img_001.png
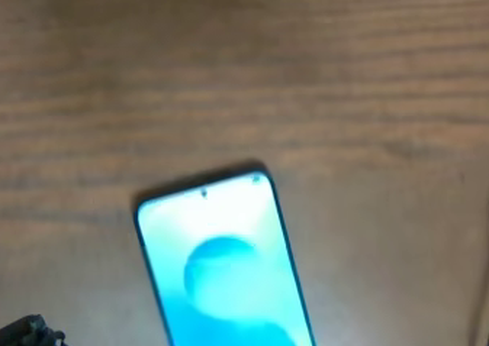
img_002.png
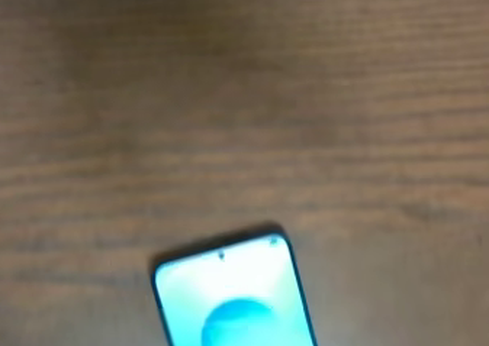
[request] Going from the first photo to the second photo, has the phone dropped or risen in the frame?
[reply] dropped
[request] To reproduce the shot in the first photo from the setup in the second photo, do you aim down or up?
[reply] down
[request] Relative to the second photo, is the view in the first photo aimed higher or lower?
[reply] lower
